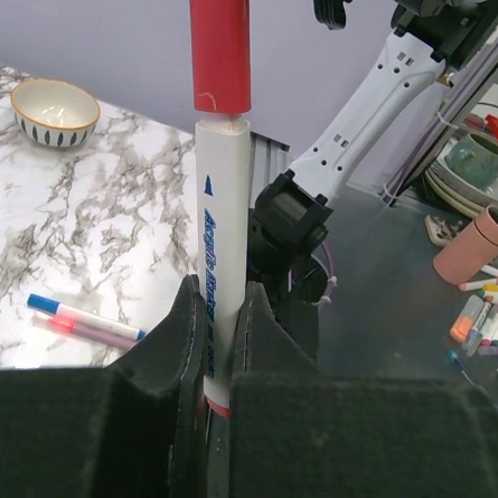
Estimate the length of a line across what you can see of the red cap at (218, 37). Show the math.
Physical span ≈ 1.1 cm
Edge pixels: (191, 38), (248, 37)
Apparent span = √((248 - 191)² + (38 - 37)²) = 57 px
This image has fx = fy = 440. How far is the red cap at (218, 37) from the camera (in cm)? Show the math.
Distance = focal length × physical span / apparent span = 440 × 1.1 / 57 = 8.5 cm
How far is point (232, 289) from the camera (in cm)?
11.2
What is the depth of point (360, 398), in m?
0.033
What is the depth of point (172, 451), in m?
0.058
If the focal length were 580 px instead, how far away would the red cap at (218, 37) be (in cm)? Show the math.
Distance = focal length × physical span / apparent span = 580 × 1.1 / 57 = 11.2 cm
